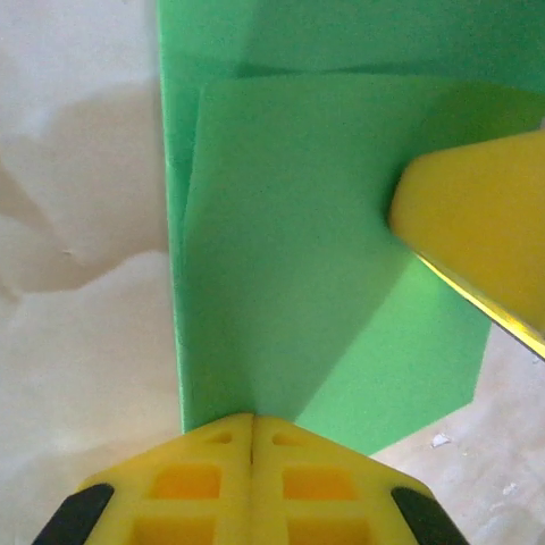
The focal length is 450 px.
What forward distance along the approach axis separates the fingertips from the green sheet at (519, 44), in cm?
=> 3.7 cm.
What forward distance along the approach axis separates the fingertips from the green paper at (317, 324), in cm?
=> 0.9 cm.
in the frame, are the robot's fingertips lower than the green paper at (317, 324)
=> Yes.
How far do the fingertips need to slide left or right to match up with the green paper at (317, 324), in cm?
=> 1.3 cm to the right.
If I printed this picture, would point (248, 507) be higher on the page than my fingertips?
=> No.
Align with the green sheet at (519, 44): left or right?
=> Right.
